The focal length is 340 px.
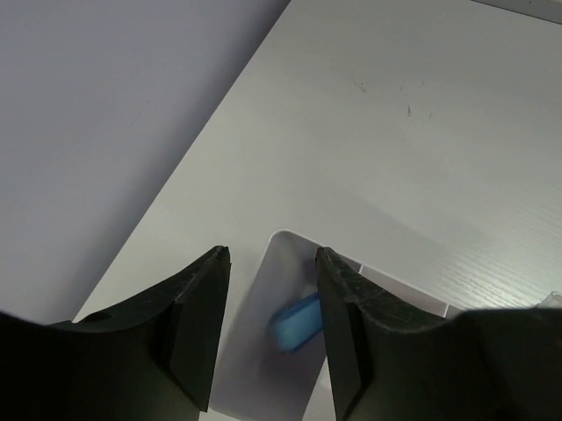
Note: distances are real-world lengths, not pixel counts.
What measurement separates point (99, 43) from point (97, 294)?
9.00 inches

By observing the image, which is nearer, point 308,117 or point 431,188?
point 431,188

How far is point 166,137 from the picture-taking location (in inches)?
13.87

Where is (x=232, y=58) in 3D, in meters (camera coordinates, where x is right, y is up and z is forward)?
(-0.056, 0.172, 0.375)

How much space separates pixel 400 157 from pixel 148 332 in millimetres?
284

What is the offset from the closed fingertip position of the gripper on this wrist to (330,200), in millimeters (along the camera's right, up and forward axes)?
(48, 30, 161)

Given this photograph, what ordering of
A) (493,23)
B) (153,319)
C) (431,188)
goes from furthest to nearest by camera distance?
(493,23) → (431,188) → (153,319)

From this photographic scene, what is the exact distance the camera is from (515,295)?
25.8 cm

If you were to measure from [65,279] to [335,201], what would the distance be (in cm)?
27.1

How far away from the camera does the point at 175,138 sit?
36.1 centimetres

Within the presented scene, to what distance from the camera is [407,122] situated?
314 mm

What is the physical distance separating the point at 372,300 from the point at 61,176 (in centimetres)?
28.5

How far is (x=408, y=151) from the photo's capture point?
307 mm

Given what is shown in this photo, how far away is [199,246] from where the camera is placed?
0.33 metres

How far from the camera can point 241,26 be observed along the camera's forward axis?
36.6cm

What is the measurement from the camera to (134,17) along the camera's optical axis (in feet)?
0.86

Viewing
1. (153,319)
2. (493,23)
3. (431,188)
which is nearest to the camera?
(153,319)

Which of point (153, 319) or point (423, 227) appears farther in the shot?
point (423, 227)

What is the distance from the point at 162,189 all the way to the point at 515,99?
342 millimetres

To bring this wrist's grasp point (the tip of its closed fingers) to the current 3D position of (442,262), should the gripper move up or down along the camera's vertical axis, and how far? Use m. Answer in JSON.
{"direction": "down", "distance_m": 0.022}

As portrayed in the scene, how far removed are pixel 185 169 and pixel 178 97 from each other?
0.07 m

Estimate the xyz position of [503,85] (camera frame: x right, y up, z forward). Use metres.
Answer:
(0.196, 0.116, 0.303)

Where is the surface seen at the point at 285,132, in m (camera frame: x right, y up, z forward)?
(0.002, 0.082, 0.339)

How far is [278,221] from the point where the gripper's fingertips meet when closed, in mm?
167

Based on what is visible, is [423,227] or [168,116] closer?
[423,227]

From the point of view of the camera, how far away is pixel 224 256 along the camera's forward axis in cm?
14.4

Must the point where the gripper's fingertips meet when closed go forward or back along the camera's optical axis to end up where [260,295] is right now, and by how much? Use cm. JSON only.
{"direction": "forward", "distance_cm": 2.6}
